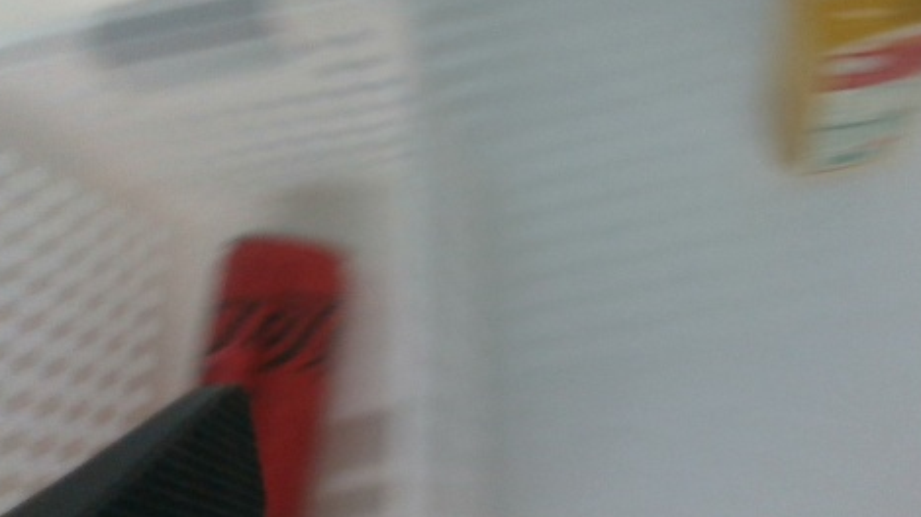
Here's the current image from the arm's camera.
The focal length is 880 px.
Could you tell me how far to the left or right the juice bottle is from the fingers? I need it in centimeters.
right: 10.0
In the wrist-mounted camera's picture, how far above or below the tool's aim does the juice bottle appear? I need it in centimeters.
up: 2.2
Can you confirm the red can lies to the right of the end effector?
No
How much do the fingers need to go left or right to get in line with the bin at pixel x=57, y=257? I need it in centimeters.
left: 21.4
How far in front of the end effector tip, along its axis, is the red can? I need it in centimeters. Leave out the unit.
22.4
